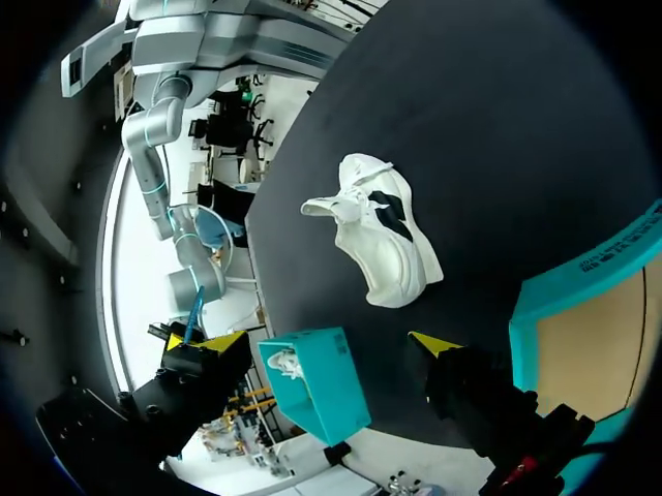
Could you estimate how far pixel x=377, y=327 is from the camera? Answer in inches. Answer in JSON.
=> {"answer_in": 17.0}
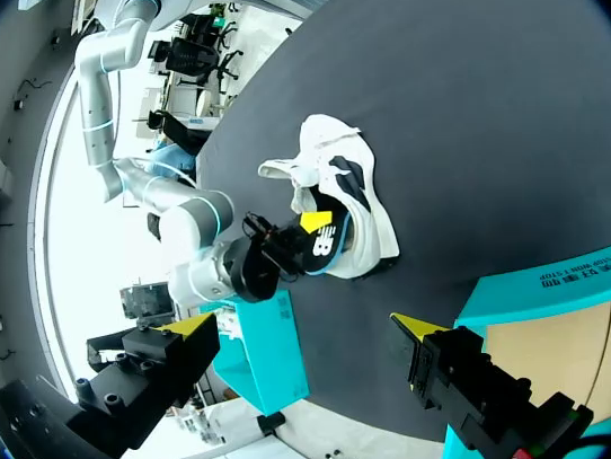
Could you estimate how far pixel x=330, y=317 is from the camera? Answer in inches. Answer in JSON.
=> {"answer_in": 17.9}
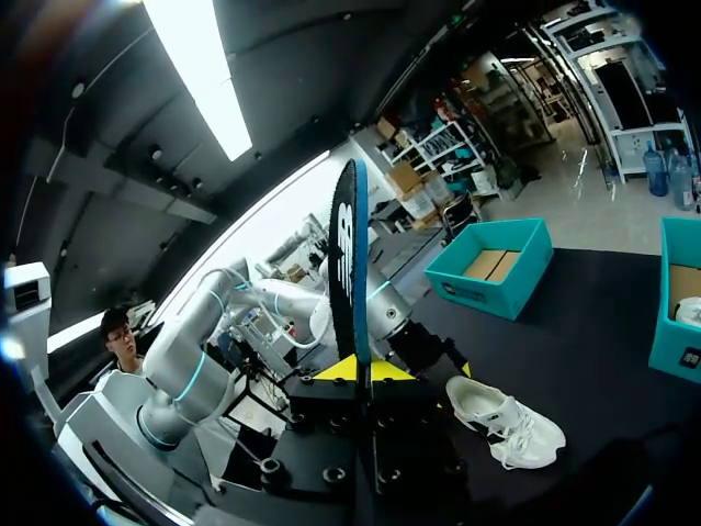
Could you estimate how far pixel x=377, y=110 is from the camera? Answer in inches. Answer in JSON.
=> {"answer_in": 168.0}
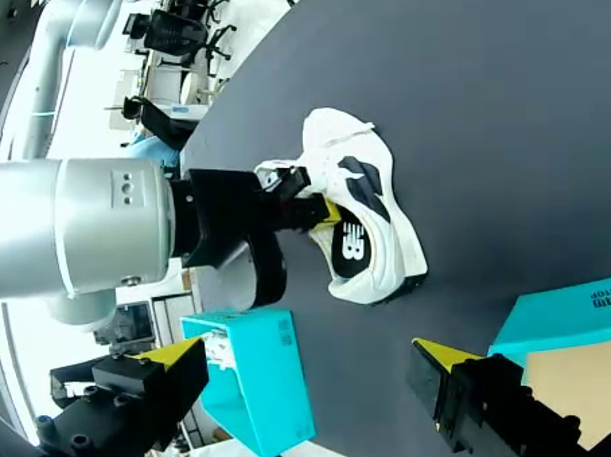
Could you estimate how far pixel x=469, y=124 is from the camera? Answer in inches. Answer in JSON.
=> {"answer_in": 10.9}
